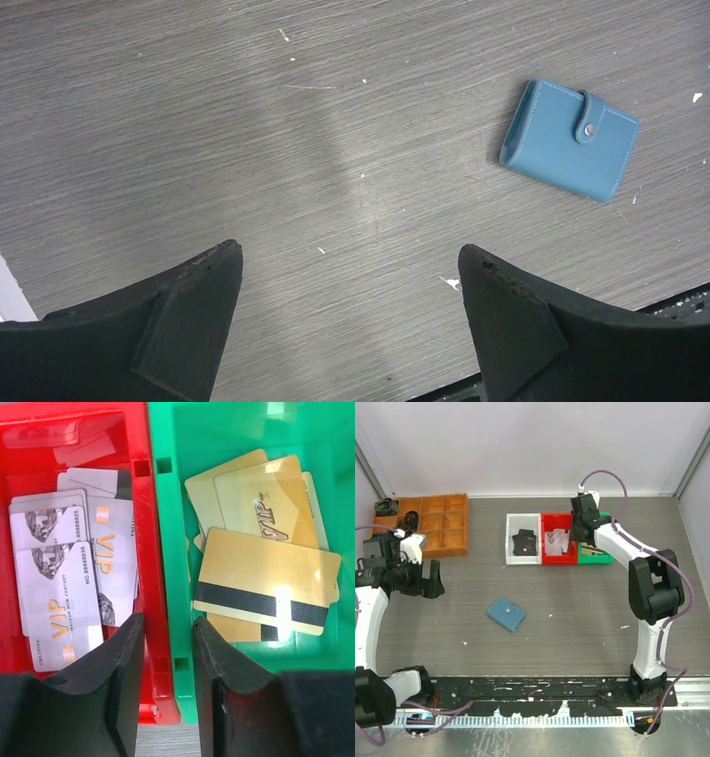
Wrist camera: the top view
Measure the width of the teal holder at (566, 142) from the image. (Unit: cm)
Approx. 10.6 centimeters.
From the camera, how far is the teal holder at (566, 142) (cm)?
Approx. 28.9 centimeters.
